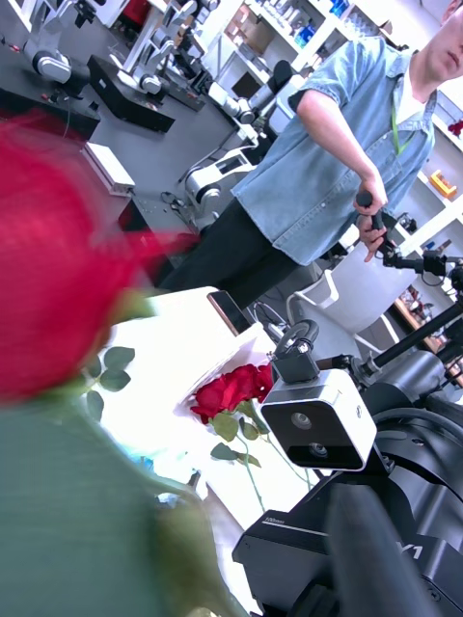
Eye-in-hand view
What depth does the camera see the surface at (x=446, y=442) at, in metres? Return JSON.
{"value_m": 0.22}
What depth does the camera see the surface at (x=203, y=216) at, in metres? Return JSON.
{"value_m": 2.15}
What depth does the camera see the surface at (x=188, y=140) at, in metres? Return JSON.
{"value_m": 4.09}
